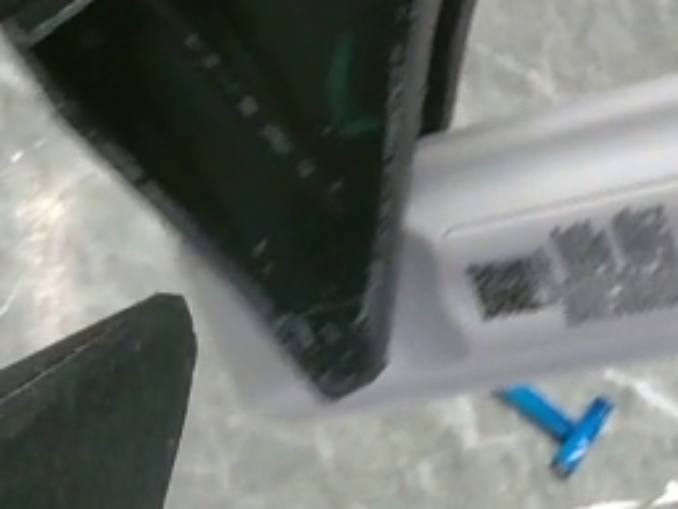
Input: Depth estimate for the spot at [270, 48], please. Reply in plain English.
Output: The estimated depth of the spot at [270, 48] from the camera is 7 inches.
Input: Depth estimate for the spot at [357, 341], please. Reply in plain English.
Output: The estimated depth of the spot at [357, 341] from the camera is 7 inches.
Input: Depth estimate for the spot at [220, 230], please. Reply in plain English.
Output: The estimated depth of the spot at [220, 230] from the camera is 7 inches.
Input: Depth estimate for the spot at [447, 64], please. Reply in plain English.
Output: The estimated depth of the spot at [447, 64] from the camera is 7 inches.
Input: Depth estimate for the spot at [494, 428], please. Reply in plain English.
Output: The estimated depth of the spot at [494, 428] from the camera is 18 inches.
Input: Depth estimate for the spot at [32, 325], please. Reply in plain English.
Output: The estimated depth of the spot at [32, 325] from the camera is 16 inches.
